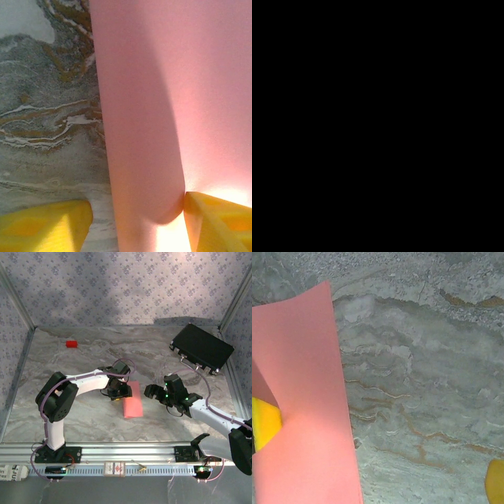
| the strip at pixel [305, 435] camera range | 201 millimeters |
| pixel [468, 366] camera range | 140 millimeters |
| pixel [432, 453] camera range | 151 millimeters |
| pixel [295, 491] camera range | 208 millimeters |
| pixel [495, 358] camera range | 134 millimeters |
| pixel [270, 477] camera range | 223 millimeters |
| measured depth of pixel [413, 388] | 156 millimeters |
